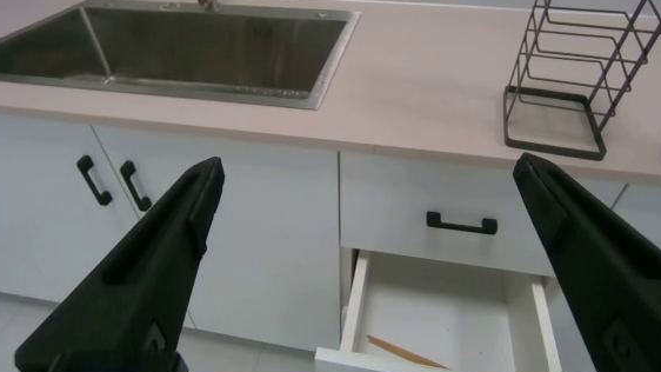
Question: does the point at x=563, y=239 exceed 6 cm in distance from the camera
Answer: yes

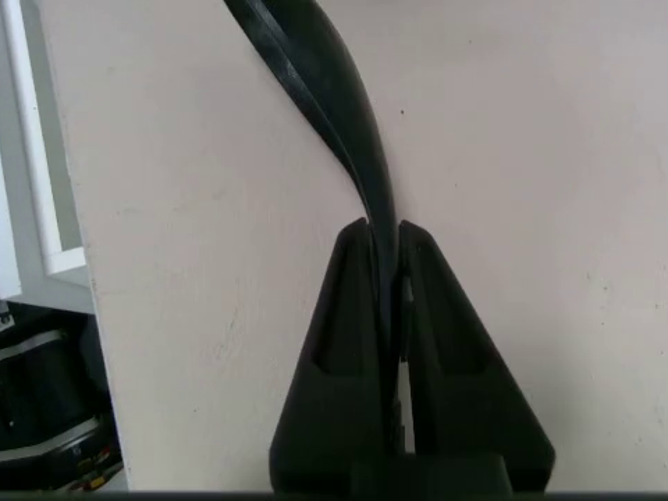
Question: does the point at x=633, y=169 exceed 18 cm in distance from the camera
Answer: no

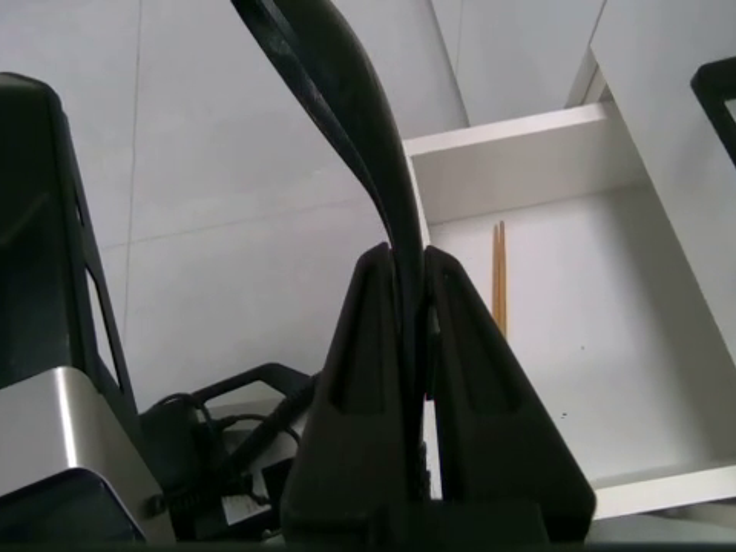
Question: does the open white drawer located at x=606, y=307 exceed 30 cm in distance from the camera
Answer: yes

